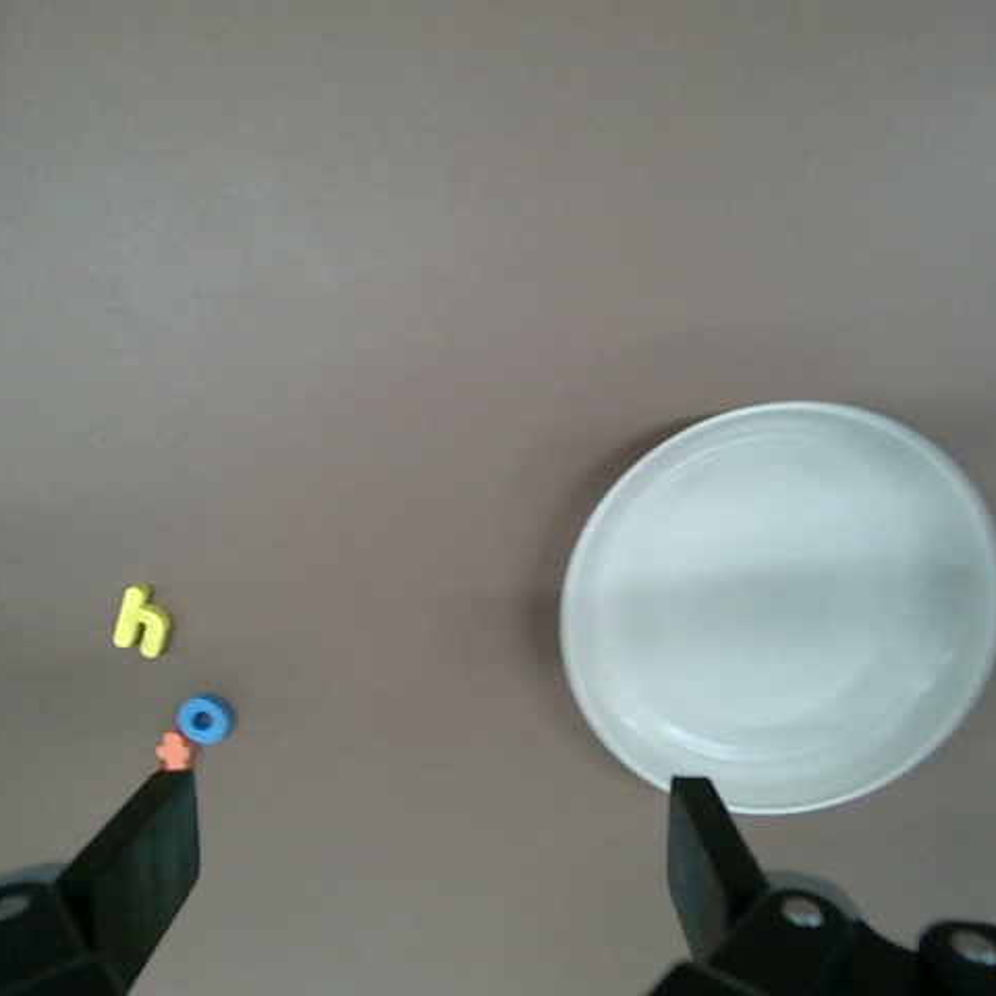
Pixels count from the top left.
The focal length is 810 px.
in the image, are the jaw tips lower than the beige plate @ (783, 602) yes
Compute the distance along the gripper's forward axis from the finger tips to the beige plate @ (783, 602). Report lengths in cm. 21.9
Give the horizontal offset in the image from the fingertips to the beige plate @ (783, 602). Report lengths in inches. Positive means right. 6.0
